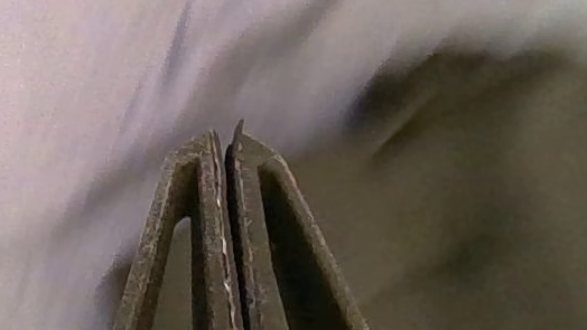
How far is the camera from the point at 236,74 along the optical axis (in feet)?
1.052

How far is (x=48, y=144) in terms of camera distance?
0.270 meters

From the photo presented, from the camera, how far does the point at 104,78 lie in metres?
0.284

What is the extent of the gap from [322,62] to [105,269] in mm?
141

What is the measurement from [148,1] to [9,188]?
9.6 cm

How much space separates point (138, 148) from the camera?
0.957 feet

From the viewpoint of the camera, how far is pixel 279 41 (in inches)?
13.18

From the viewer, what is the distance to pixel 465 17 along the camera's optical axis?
0.404 m

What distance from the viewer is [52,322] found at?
26.9cm

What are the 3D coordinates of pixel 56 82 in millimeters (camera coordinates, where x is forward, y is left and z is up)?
(272, 92, 32)

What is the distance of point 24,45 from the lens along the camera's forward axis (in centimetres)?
26.5

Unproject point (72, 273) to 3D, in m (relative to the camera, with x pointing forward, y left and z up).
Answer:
(0.274, 0.086, -0.043)

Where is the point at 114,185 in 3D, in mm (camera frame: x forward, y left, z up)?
(285, 72, -8)

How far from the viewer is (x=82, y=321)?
276mm
